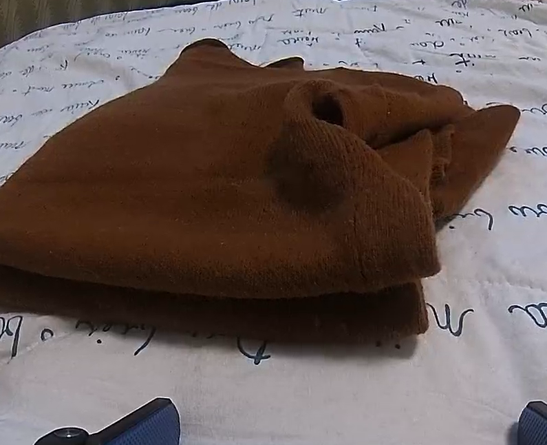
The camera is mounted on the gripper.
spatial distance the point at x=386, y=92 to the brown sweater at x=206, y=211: 9.7 cm
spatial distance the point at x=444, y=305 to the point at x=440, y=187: 6.0 cm
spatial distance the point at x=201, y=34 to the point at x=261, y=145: 46.7 cm
